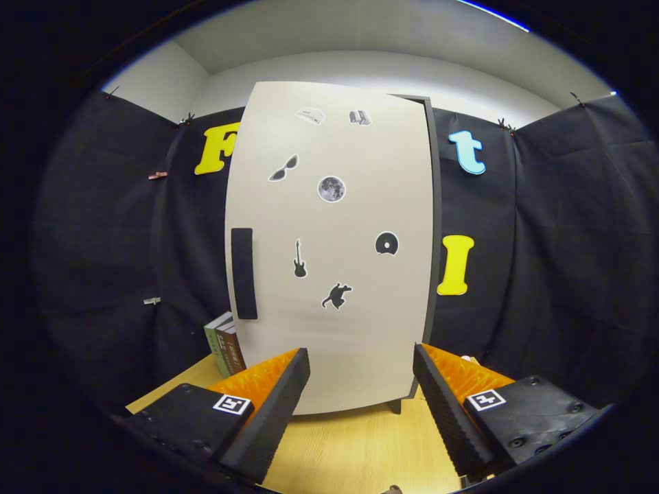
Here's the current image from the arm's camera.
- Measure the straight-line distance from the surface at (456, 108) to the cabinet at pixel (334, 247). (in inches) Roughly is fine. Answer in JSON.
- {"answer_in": 47}
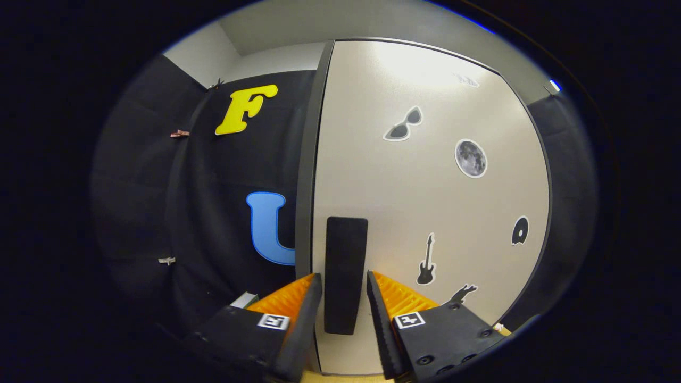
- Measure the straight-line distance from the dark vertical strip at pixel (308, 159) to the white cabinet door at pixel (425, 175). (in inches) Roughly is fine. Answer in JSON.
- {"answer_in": 4}
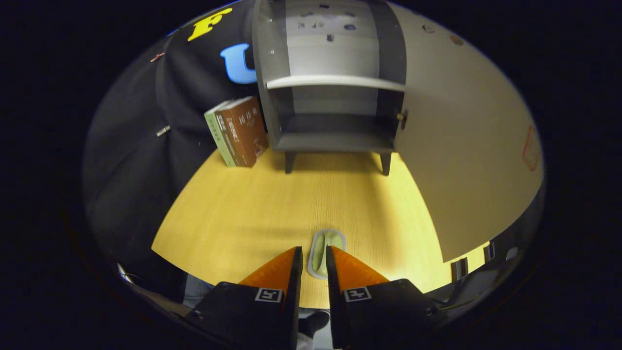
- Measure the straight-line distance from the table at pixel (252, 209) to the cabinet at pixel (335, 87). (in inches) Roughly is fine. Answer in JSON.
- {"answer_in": 22}
